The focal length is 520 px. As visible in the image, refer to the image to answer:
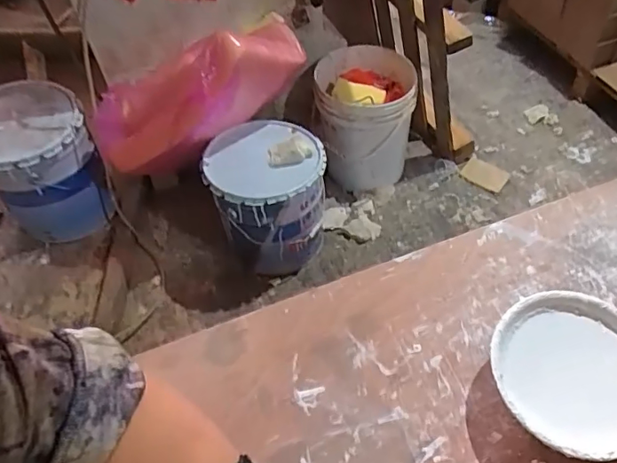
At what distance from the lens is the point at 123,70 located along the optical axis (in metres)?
1.471

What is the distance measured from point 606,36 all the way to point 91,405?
1995 mm

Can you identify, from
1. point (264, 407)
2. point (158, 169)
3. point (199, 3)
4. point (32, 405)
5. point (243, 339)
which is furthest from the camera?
point (158, 169)

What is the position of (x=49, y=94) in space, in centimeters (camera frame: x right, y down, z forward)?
(-68.9, -37.3, 154.3)

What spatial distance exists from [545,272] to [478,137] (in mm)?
1273

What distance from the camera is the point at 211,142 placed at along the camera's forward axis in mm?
1397

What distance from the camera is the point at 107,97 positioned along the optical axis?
4.664ft

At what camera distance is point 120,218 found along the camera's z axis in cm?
166.5

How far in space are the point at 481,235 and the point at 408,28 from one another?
1036mm

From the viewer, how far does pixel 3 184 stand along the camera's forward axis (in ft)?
4.882

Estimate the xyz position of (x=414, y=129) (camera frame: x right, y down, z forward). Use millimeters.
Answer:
(383, -368, 1821)

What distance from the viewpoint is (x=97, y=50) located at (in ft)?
4.706

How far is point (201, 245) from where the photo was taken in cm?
165.2

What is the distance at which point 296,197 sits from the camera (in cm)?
129.1

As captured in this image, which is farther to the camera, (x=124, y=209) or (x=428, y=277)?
(x=124, y=209)

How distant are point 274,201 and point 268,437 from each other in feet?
2.577

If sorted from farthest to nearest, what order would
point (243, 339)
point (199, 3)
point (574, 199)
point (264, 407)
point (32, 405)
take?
point (199, 3)
point (574, 199)
point (243, 339)
point (264, 407)
point (32, 405)

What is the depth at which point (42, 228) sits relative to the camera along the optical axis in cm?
163.2

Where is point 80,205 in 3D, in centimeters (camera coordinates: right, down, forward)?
(-63.5, -7.5, 160.7)

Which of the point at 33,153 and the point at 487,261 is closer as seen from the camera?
the point at 487,261

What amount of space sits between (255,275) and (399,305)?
3.304ft

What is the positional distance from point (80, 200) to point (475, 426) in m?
1.383

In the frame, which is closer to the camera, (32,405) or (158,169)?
(32,405)
